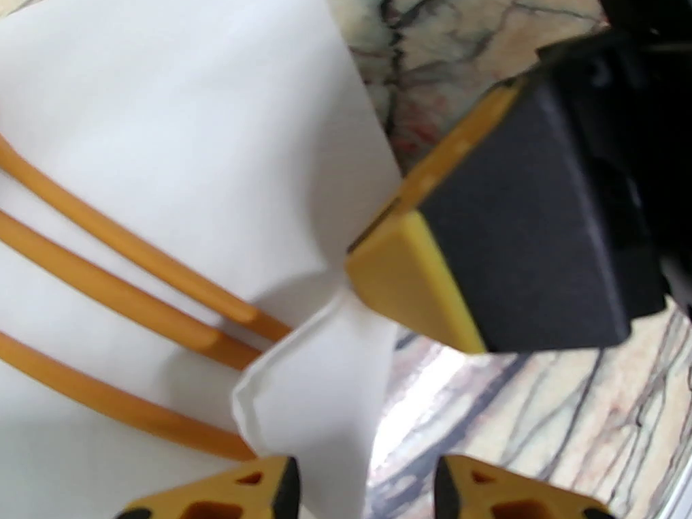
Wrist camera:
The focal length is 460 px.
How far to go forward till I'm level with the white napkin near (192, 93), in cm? 7.0 centimetres
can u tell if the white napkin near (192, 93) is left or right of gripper left
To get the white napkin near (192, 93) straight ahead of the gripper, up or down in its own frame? up
